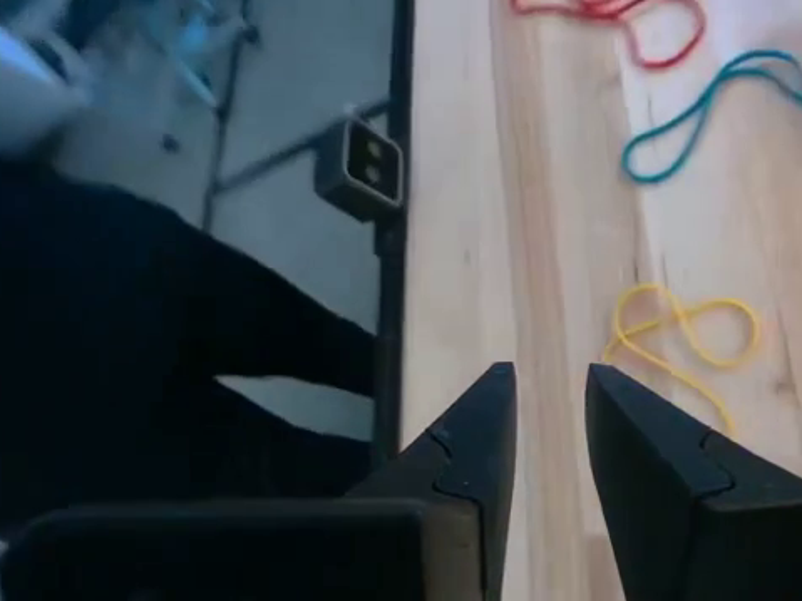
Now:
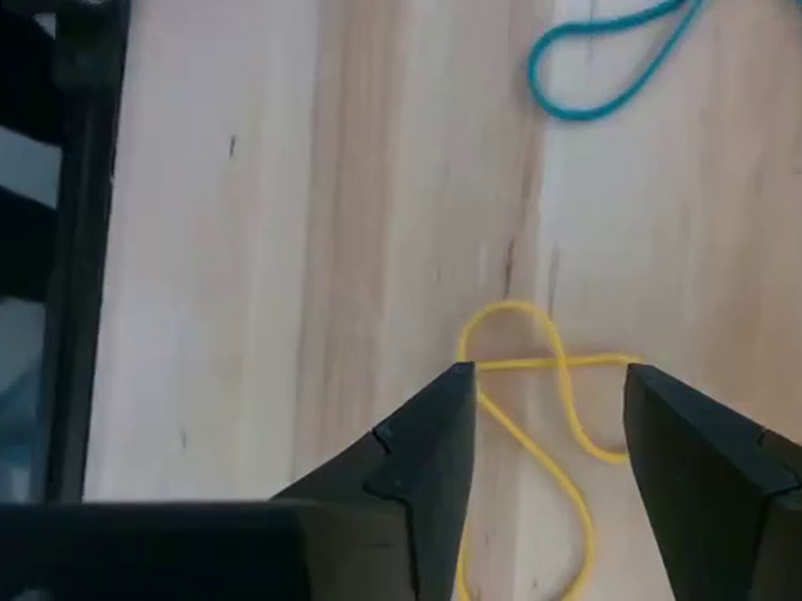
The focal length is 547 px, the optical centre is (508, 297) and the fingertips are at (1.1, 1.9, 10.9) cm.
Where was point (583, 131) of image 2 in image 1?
[661, 186]
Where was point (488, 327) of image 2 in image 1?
[630, 305]
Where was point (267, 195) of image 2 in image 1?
[488, 277]
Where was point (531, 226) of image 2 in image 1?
[644, 245]
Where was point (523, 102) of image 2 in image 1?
[623, 183]
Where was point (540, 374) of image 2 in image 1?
[669, 325]
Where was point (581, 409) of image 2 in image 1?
[702, 340]
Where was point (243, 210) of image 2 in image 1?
[476, 289]
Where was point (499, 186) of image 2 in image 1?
[620, 230]
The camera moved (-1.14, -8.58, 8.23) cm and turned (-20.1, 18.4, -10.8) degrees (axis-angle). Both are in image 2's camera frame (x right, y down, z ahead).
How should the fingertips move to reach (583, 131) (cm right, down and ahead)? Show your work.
In image 1: (661, 186)
Lens distortion: small
Without the rotation = (661, 186) rotated by (20.1, -18.4, 10.8) degrees = (528, -10)
Shift in y = -10 - 131 = -141 px
Pixels from centre = -10 - 297 = -307 px
Depth = (focal length · move down - pixels from centre · move ahead) / shift = (547 · (-8.58) - (-307) · 8.23) / (-141) = (-4693.26 - (-2526.61)) / (-141) = -2166.65 / (-141) = 15.4 cm
Right of the camera = (x - centre x) · depth / focal length = (583 - 508) · 15.4 / 547 = 2.1 cm
Down from the camera = (y - centre y) · depth / focal length = (131 - 297) · 15.4 / 547 = -4.7 cm
Offset = (right, down, depth) - fingertips = (2.1, -4.7, 15.4) - (1.1, 1.9, 10.9) = (1.0, -6.6, 4.5) cm
Would the fingertips close on that exact spot? no
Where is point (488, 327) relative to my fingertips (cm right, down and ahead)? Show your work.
In image 1: (630, 305)
Lens distortion: small
Without the rotation = (630, 305) rotated by (20.1, -18.4, 10.8) degrees = (468, 114)
Shift in y = 114 - 327 = -213 px
Pixels from centre = 114 - 297 = -183 px
Depth = (focal length · move down - pixels from centre · move ahead) / shift = (547 · (-8.58) - (-183) · 8.23) / (-213) = (-4693.26 - (-1506.09)) / (-213) = -3187.17 / (-213) = 15.0 cm
Right of the camera = (x - centre x) · depth / focal length = (488 - 508) · 15.0 / 547 = -0.5 cm
Down from the camera = (y - centre y) · depth / focal length = (327 - 297) · 15.0 / 547 = 0.8 cm
Offset = (right, down, depth) - fingertips = (-0.5, 0.8, 15.0) - (1.1, 1.9, 10.9) = (-1.6, -1.1, 4.1) cm
Would the fingertips close on that exact spot? no
